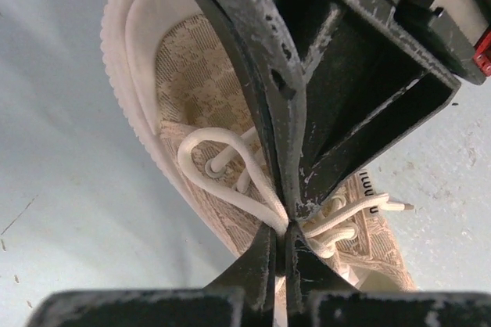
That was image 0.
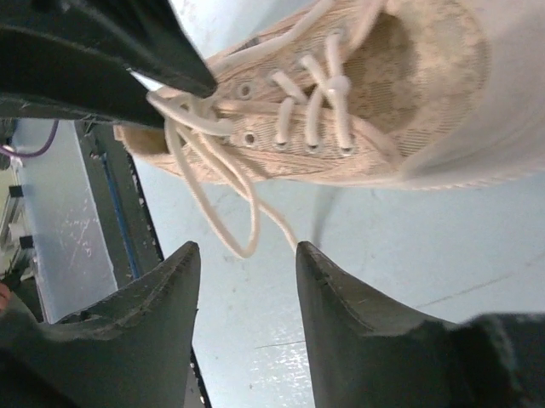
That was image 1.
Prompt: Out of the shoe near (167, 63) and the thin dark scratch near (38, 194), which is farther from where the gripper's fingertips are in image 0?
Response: thin dark scratch

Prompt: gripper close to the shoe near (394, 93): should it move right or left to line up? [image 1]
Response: right

